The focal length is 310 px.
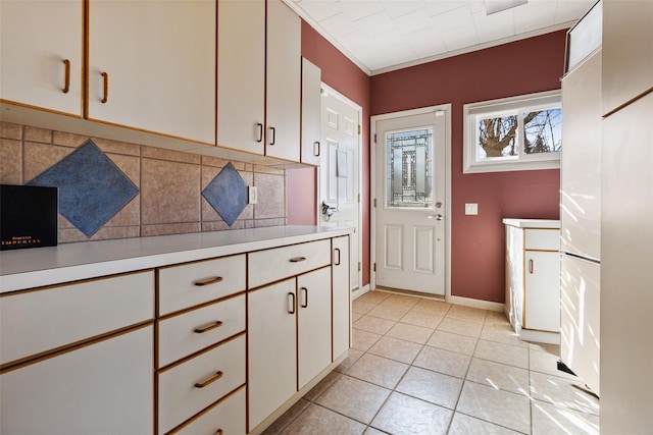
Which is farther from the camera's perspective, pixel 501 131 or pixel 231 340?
pixel 501 131

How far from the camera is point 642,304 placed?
56cm

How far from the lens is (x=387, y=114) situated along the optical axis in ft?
12.3

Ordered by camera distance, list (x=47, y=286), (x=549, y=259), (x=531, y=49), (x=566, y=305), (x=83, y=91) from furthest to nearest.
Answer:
(x=531, y=49) → (x=549, y=259) → (x=566, y=305) → (x=83, y=91) → (x=47, y=286)

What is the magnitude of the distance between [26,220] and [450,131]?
347 centimetres

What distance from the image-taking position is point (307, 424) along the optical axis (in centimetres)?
152

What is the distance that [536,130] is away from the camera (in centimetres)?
304

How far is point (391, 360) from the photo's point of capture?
2156 mm

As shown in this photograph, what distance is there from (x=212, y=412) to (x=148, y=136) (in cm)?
115

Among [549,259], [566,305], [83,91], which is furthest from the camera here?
[549,259]

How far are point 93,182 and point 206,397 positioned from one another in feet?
3.32

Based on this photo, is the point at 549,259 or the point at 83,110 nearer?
the point at 83,110

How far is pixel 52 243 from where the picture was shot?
1179mm

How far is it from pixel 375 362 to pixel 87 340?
1.78 meters

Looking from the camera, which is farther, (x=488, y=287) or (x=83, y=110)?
(x=488, y=287)

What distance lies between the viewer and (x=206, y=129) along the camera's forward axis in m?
1.47

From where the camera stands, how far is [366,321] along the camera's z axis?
2887 millimetres

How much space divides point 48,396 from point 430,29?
3.49 m

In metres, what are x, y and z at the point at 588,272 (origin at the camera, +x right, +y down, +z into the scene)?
(1.45, 0.31, 1.71)

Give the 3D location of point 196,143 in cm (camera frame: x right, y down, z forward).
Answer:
(-62, -35, 146)

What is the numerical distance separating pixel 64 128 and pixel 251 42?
0.99 meters

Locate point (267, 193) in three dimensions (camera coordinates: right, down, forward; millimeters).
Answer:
(-435, -182, 2283)

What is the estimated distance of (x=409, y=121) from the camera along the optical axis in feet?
11.9
